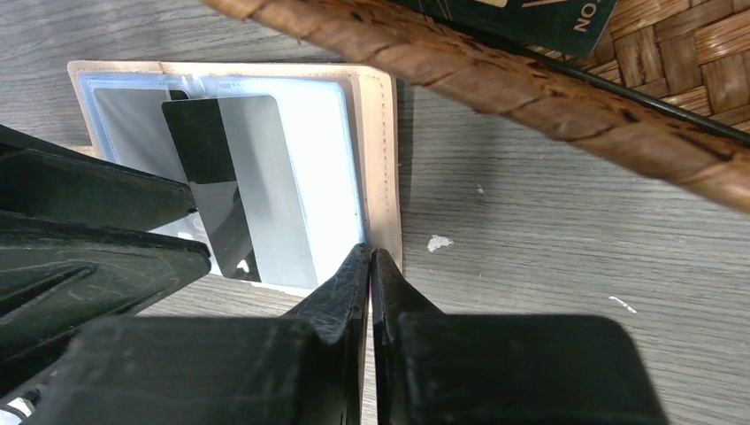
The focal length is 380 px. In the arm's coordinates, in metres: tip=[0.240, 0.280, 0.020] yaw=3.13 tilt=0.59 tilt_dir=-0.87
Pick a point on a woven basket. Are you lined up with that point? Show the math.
Woven basket: at (373, 31)
Spot straight below the gripper: (378, 246)
Error right in the picture ≈ 0.033 m
Error up in the picture ≈ 0.079 m
Picture right, in the arm's axes = (cos(yaw), sin(yaw)) = (cos(3.13), sin(3.13)) = (-1.000, 0.012)
Picture up, in the arm's axes = (-sin(yaw), cos(yaw)) = (-0.012, -1.000)
Move = error right × picture right + error up × picture up = 0.033 × (-1.000, 0.012) + 0.079 × (-0.012, -1.000) = (-0.034, -0.079) m
Goal = tip + move = (0.240, 0.280) + (-0.034, -0.079) = (0.206, 0.201) m
Length of the move = √((-0.034)² + (-0.079)²) = 0.086 m
Lined up (within 0.02 m)? 0.086 ≥ 0.02, so no
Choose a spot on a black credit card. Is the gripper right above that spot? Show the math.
Black credit card: at (561, 26)
Spot straight below the gripper: (378, 246)
Error right in the picture ≈ 0.053 m
Error up in the picture ≈ 0.081 m
Picture right, in the arm's axes = (cos(yaw), sin(yaw)) = (cos(3.13), sin(3.13)) = (-1.000, 0.012)
Picture up, in the arm's axes = (-sin(yaw), cos(yaw)) = (-0.012, -1.000)
Move = error right × picture right + error up × picture up = 0.053 × (-1.000, 0.012) + 0.081 × (-0.012, -1.000) = (-0.054, -0.080) m
Goal = tip + move = (0.240, 0.280) + (-0.054, -0.080) = (0.186, 0.200) m
Length of the move = √((-0.054)² + (-0.080)²) = 0.097 m
Lined up (within 0.02 m)? 0.097 ≥ 0.02, so no
